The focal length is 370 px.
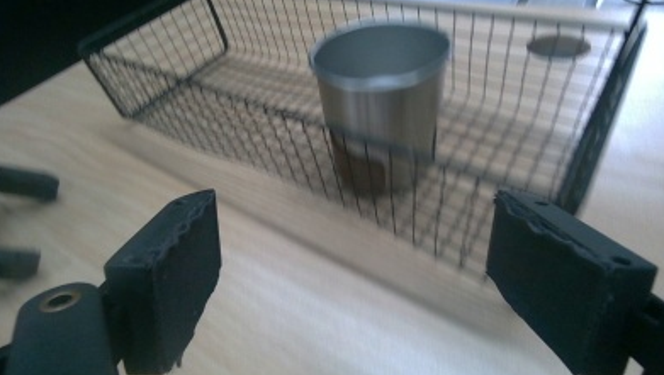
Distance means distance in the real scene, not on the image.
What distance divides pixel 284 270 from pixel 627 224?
0.190m

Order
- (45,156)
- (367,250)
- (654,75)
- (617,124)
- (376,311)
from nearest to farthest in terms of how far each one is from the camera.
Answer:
(376,311) → (367,250) → (617,124) → (654,75) → (45,156)

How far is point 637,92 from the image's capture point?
275 millimetres

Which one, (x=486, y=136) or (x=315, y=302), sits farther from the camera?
(x=486, y=136)

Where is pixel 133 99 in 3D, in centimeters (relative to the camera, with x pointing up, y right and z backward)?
(9.7, -21.8, -39.6)

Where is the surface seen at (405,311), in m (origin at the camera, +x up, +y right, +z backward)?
(-0.063, 0.037, -0.188)

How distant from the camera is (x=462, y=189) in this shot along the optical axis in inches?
9.30

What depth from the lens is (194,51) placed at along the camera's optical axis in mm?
460

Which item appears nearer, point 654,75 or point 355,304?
point 355,304

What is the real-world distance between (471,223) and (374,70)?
0.118 meters

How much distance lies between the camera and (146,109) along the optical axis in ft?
1.216

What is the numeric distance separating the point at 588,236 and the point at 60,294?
0.094 m

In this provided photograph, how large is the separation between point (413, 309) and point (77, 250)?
9.13 inches

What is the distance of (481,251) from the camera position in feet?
0.667

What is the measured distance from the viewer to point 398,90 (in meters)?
0.193

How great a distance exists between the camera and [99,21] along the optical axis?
1061 mm

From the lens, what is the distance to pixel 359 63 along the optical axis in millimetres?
247

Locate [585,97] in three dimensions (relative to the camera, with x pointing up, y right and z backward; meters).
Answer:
(0.067, 0.189, -0.280)

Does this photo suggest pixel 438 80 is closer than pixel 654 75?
Yes

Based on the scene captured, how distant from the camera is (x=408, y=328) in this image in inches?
7.15

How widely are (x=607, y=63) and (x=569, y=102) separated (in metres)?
0.066

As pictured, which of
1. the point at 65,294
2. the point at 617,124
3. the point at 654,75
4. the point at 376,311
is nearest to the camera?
the point at 65,294

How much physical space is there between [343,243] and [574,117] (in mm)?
191
